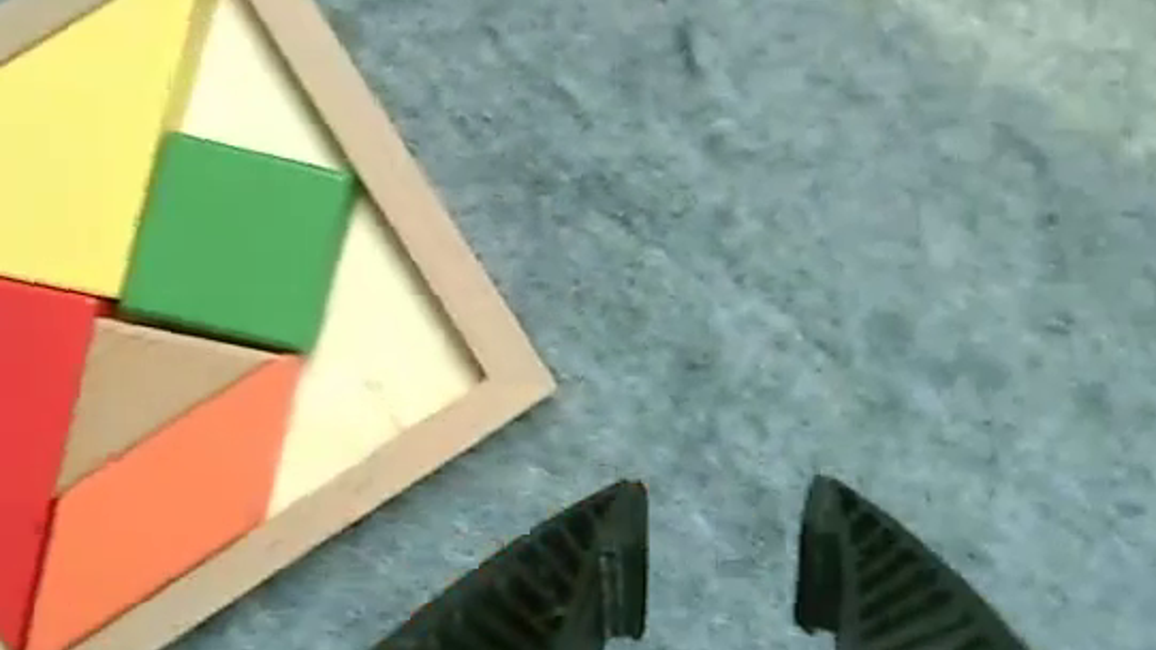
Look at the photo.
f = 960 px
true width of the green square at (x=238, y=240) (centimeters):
4
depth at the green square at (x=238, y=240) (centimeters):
19
